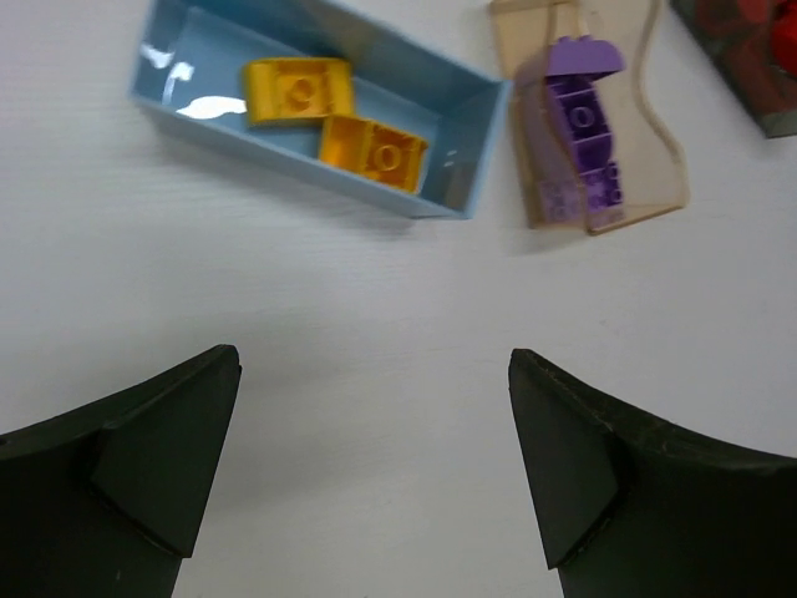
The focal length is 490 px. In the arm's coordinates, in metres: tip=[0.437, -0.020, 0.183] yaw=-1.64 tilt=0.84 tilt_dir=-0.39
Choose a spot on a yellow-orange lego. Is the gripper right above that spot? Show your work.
Yellow-orange lego: pixel (287, 90)
Spot straight below the gripper: (292, 305)
Error right in the image ≈ -0.005 m
Error up in the image ≈ 0.123 m
Image right, in the arm's axes = (cos(yaw), sin(yaw)) = (cos(-1.64), sin(-1.64)) = (-0.069, -0.998)
Image up, in the arm's axes = (-sin(yaw), cos(yaw)) = (0.998, -0.069)
Move = error right × image right + error up × image up = -0.005 × (-0.069, -0.998) + 0.123 × (0.998, -0.069) = (0.123, -0.003) m
New position = tip + move = (0.437, -0.020) + (0.123, -0.003) = (0.560, -0.023) m
Distance to move = √(0.123² + (-0.003)²) = 0.123 m
Lined up (within 0.02 m)? 0.123 ≥ 0.02, so no
